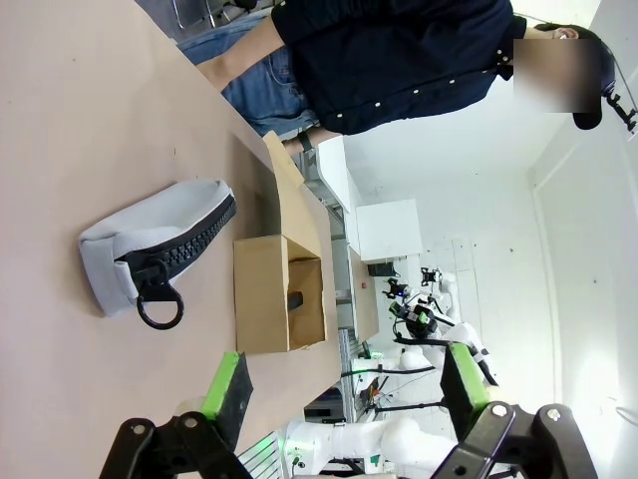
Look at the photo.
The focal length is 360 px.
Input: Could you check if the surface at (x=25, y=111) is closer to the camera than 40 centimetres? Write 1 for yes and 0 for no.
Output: 1
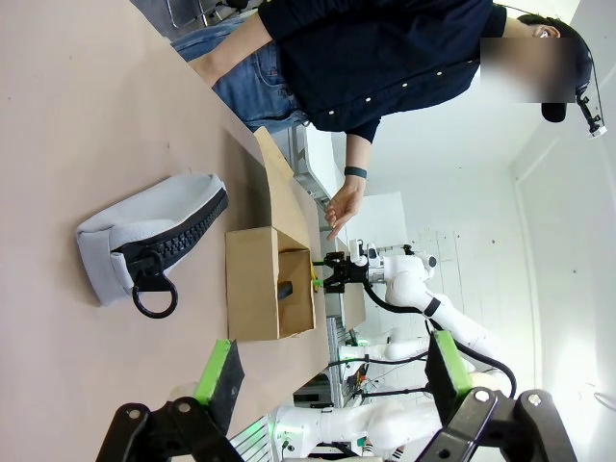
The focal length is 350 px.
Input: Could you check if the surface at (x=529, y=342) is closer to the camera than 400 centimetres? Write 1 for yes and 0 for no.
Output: 1
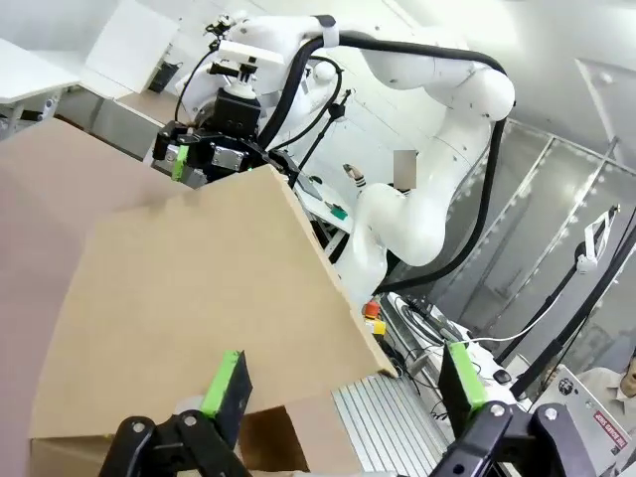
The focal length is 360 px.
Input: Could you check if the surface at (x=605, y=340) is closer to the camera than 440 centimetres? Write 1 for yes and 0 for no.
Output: 1
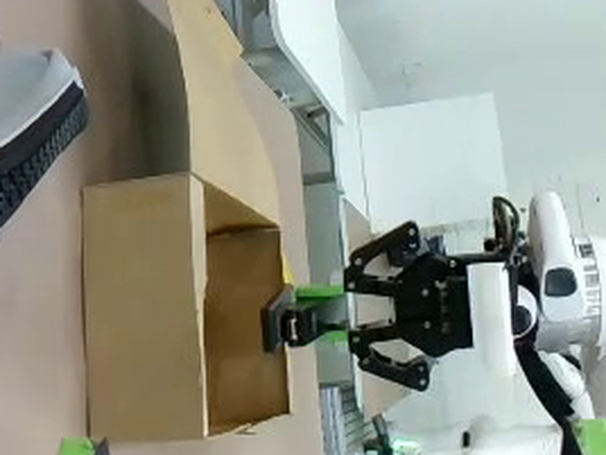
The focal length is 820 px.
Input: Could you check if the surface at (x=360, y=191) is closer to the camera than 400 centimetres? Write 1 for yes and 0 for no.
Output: 1
